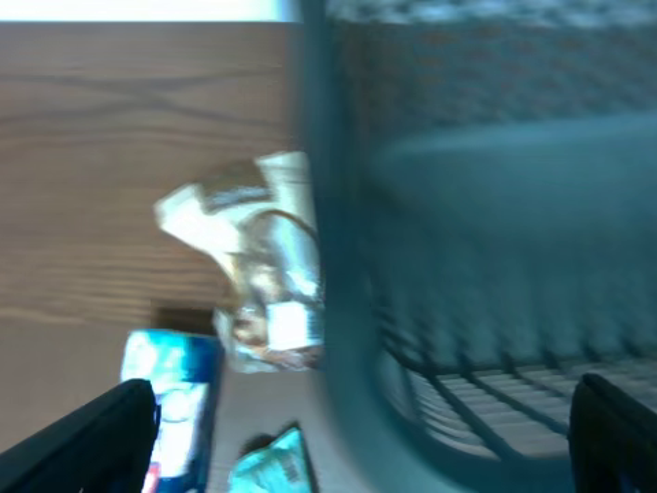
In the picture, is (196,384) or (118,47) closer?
(196,384)

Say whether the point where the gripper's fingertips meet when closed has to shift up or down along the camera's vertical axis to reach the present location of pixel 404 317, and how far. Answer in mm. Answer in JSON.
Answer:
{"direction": "down", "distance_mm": 32}

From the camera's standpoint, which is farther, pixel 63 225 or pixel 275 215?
pixel 63 225

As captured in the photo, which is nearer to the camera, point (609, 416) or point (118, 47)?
point (609, 416)

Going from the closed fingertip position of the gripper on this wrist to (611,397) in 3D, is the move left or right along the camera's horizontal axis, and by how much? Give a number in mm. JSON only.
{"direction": "right", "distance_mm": 51}

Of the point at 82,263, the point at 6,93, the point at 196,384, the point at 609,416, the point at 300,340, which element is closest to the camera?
the point at 609,416

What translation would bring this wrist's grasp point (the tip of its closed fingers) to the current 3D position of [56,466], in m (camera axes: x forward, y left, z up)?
(-0.036, 0.035, 0.004)

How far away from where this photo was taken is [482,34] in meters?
0.442

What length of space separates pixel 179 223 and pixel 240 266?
7.2 cm

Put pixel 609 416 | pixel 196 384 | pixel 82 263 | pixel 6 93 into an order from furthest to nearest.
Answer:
pixel 6 93
pixel 82 263
pixel 196 384
pixel 609 416

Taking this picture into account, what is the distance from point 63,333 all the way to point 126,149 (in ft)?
0.669

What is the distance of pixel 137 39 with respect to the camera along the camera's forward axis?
0.522 meters

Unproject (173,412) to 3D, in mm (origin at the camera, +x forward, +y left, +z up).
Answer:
(365, 128, -137)

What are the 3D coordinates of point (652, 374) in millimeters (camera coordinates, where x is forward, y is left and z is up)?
(385, -284, -112)

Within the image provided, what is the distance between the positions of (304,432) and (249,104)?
1.140 feet

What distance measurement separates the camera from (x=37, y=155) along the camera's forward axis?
492mm

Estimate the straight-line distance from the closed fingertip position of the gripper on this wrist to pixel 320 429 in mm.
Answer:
347

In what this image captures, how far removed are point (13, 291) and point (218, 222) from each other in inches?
9.42

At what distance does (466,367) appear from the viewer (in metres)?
0.404

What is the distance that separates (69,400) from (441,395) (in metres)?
0.356

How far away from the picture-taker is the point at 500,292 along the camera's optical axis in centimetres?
41.1

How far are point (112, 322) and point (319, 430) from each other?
0.231 m

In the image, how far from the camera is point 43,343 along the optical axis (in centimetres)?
44.3

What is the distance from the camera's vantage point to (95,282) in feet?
1.494

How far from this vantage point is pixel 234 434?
41.6cm

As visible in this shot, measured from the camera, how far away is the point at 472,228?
42.1 cm

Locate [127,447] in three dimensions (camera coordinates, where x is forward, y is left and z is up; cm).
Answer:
(8.0, 3.7, -3.7)
